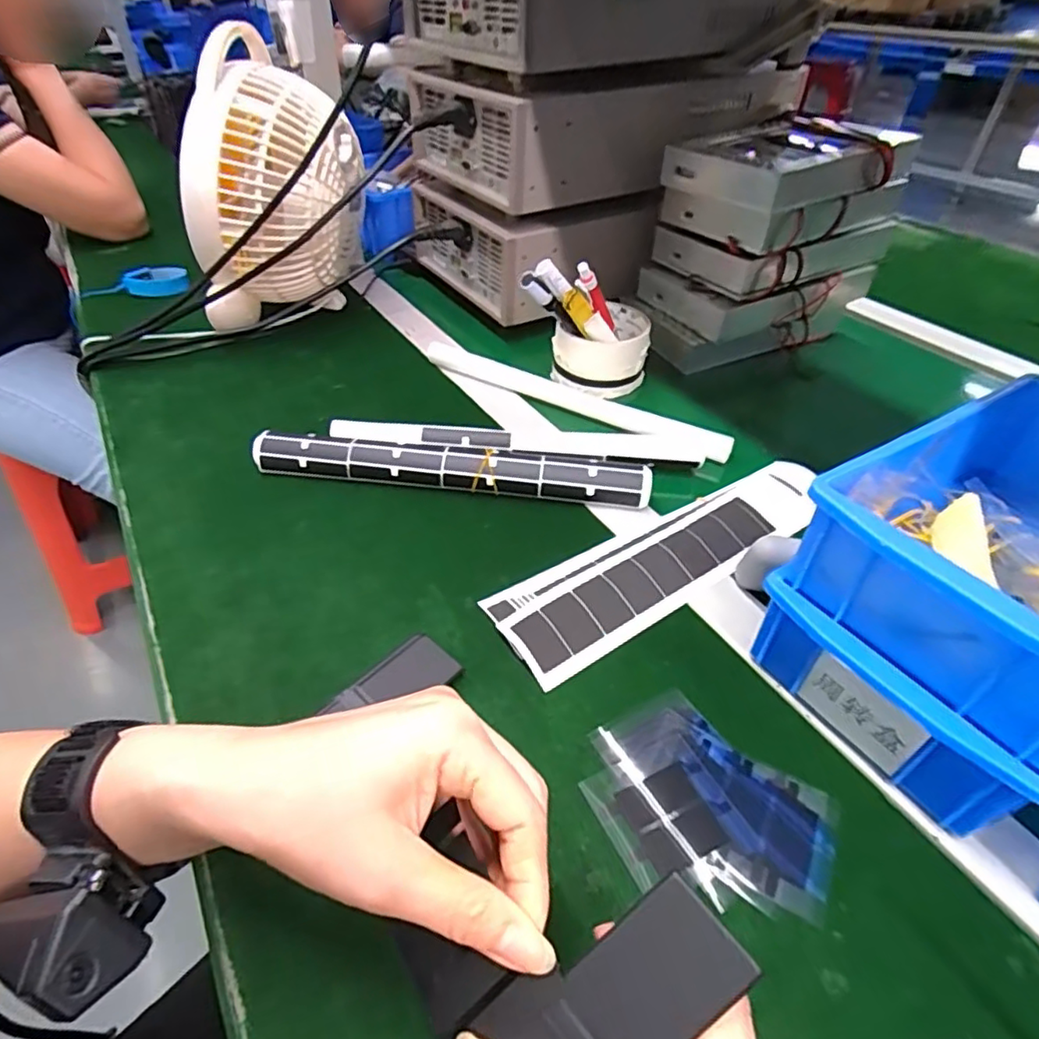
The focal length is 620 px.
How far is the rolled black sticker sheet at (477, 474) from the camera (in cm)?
46.8
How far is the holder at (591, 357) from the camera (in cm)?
59.0
